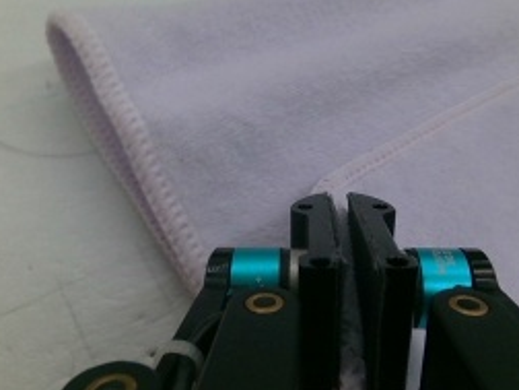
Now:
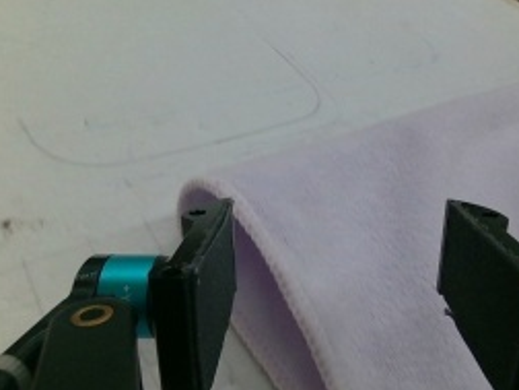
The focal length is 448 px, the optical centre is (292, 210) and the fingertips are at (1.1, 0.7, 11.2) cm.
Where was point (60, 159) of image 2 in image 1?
[13, 151]
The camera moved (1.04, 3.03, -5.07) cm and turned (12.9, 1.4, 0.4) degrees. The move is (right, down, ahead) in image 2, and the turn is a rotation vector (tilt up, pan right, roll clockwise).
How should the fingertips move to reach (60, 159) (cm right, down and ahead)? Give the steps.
Same point in image 1: (13, 151)
Lens distortion: small
Without the rotation = (13, 151) rotated by (-12.9, -1.4, -0.4) degrees = (-1, 254)
Shift in y = 254 - 159 = 95 px
Pixels from centre = 254 - 210 = 44 px
Depth = (focal length * move down - pixels from centre * move ahead) / shift = (448 * 3.03 - 44 * (-5.07)) / 95 = (1357.44 - (-223.08)) / 95 = 1580.52 / 95 = 16.6 cm
Right of the camera = (x - centre x) * depth / focal length = (60 - 292) * 16.6 / 448 = -8.6 cm
Down from the camera = (y - centre y) * depth / focal length = (159 - 210) * 16.6 / 448 = -1.9 cm
From the fingertips = (right, down, depth) - fingertips = (-8.6, -1.9, 16.6) - (1.1, 0.7, 11.2) = (-9.7, -2.6, 5.4) cm
If I closed now, would that point be between the fingertips? no
